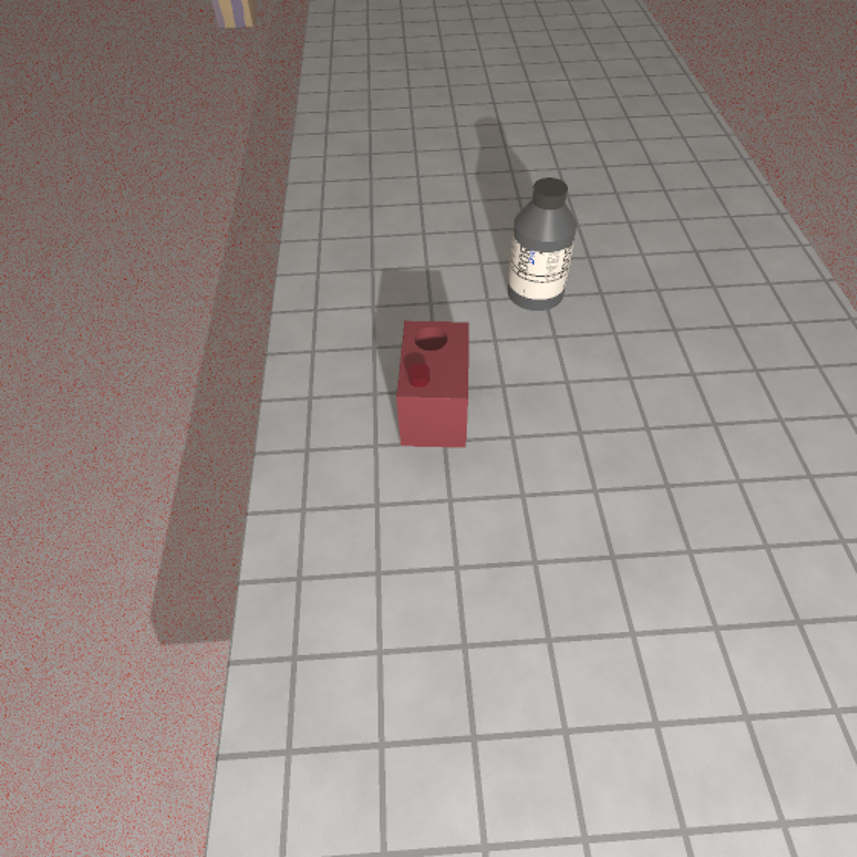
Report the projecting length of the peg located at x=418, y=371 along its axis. About 0.4 inches.
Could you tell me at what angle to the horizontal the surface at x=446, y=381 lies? About 0 deg.
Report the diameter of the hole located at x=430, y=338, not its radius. About 1.1 inches.
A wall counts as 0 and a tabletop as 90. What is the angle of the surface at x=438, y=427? About 0 deg.
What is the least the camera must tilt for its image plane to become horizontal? About 38 deg.
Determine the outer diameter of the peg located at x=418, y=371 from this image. About 0.7 inches.
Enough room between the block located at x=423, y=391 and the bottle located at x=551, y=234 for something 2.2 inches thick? Yes.
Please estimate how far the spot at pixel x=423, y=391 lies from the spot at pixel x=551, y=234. About 7.9 inches.
